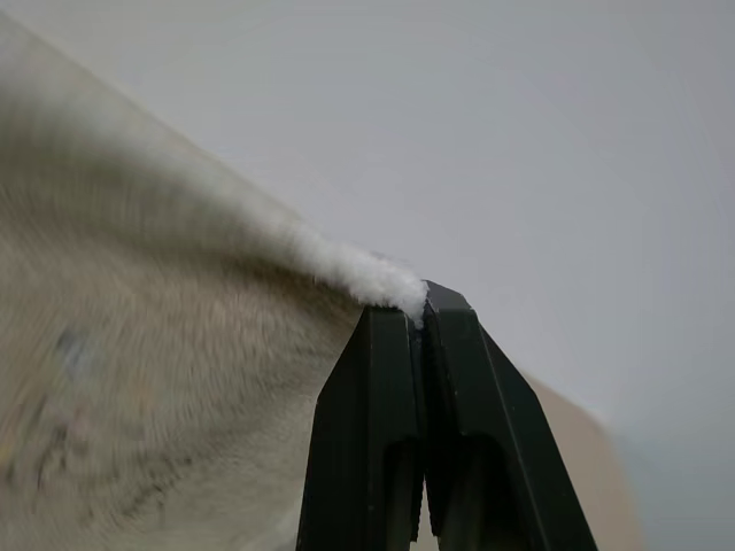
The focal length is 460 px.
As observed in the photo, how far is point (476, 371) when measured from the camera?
67mm

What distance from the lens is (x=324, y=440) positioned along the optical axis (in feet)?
0.210

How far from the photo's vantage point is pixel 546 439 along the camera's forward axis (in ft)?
0.207

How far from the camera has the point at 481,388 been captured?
0.214ft

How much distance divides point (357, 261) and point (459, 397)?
0.036 metres

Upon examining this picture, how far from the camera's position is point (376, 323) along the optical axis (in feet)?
0.250

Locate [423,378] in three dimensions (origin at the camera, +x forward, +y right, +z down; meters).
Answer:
(0.074, 0.010, 0.017)

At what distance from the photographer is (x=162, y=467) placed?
0.337 feet

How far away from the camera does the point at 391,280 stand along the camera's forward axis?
0.084m

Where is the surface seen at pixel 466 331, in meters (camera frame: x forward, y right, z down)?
(0.074, 0.017, 0.009)

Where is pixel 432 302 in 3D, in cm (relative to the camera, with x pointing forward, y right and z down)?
(8.0, 1.2, 0.5)

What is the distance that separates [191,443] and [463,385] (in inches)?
2.74

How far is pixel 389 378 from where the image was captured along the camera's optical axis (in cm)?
6.7

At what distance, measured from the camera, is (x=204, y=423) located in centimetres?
10.3

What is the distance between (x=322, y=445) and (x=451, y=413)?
19mm
